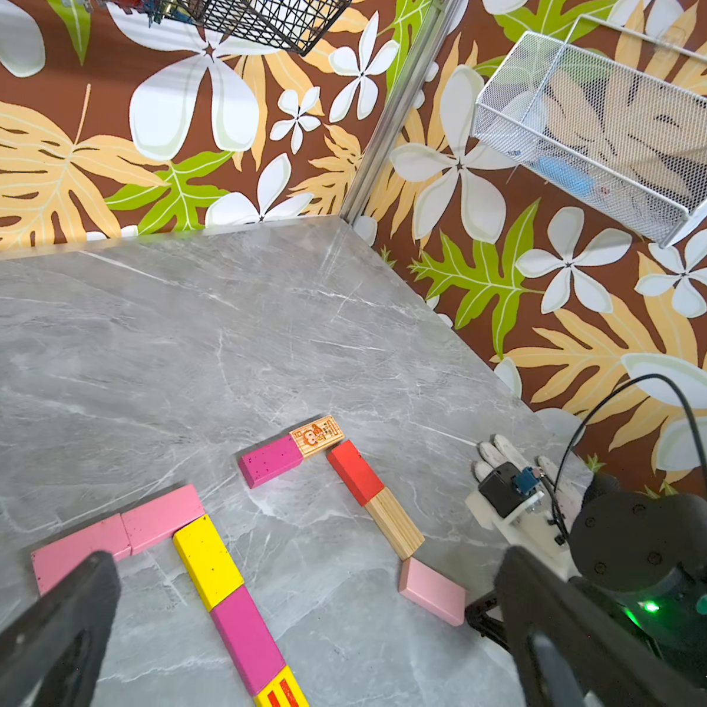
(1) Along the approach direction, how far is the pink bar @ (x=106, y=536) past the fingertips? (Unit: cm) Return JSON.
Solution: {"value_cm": 14.6}
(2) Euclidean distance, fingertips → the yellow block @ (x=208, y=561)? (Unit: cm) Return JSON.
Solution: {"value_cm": 25.7}
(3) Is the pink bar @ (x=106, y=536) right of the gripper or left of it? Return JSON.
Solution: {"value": "left"}
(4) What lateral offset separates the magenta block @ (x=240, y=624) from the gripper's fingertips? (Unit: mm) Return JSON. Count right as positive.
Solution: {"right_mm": -49}
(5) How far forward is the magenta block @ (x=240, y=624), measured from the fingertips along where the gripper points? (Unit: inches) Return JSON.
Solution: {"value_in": 4.5}
